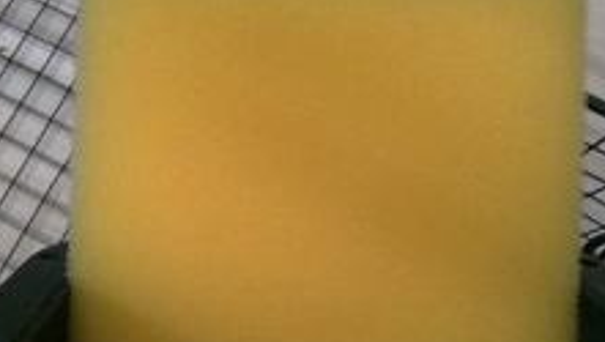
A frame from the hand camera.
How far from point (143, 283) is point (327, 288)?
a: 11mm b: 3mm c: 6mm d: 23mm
d
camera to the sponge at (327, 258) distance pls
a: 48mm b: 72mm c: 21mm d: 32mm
b
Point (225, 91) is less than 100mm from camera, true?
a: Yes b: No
a
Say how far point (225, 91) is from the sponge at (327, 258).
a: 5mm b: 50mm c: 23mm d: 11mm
c
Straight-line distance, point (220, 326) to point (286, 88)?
30mm
